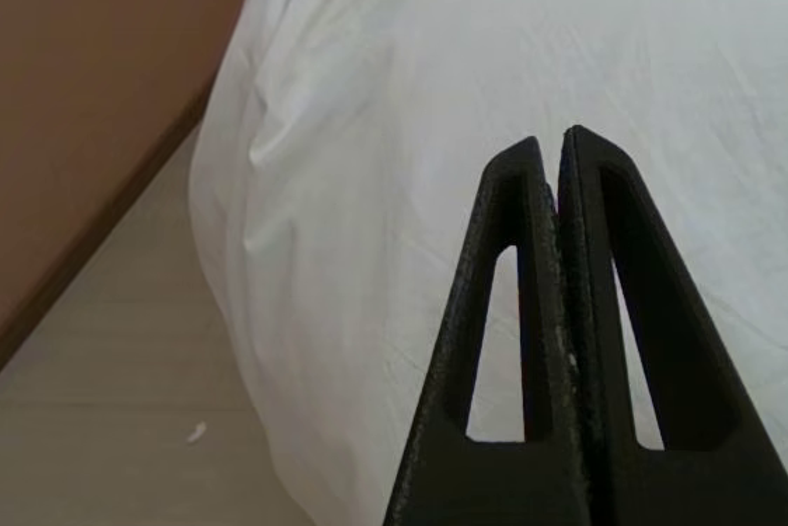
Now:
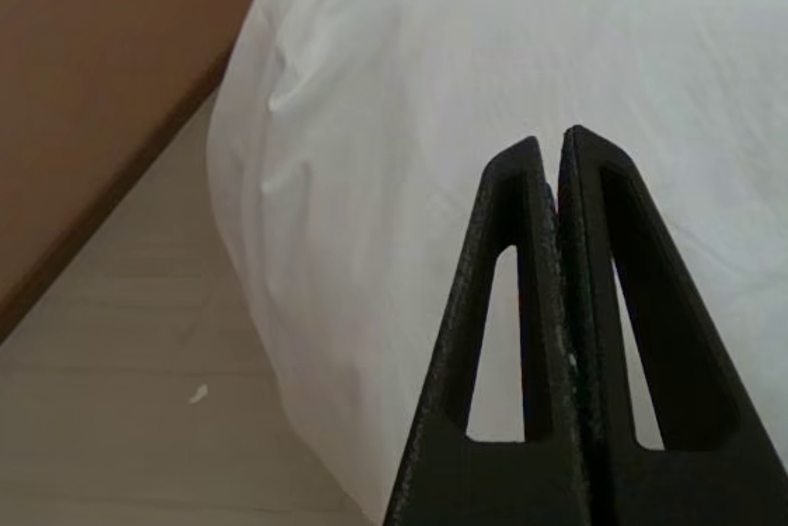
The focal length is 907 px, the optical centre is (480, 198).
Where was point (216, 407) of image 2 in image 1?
[215, 446]
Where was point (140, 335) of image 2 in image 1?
[135, 369]
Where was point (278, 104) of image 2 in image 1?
[258, 155]
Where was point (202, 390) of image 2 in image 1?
[200, 427]
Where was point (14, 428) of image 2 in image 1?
[4, 471]
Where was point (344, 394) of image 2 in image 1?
[338, 476]
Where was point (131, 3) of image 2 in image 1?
[122, 17]
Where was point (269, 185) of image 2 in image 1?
[253, 241]
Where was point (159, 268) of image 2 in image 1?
[154, 296]
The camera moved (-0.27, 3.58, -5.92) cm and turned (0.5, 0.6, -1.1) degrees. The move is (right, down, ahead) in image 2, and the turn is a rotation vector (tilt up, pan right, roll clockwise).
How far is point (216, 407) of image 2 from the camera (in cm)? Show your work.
Match in image 1: (215, 446)
Lens distortion: small
Corrected for the turn = (215, 446) rotated by (-0.5, -0.6, 1.1) degrees = (199, 450)
Parallax in y = 450 - 407 = 43 px
Pixels from centre = 450 - 198 = 252 px
Depth = (focal length × move down - pixels from centre × move ahead) / parallax = (907 × 3.58 - 252 × (-5.92)) / 43 = (3247.06 - (-1491.84)) / 43 = 4738.9 / 43 = 110.2 cm
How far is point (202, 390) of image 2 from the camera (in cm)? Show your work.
Match in image 1: (200, 427)
Lens distortion: small
Corrected for the turn = (200, 427) rotated by (-0.5, -0.6, 1.1) degrees = (184, 431)
Parallax in y = 431 - 390 = 41 px
Pixels from centre = 431 - 198 = 233 px
Depth = (focal length × move down - pixels from centre × move ahead) / parallax = (907 × 3.58 - 233 × (-5.92)) / 41 = (3247.06 - (-1379.36)) / 41 = 4626.42 / 41 = 112.8 cm
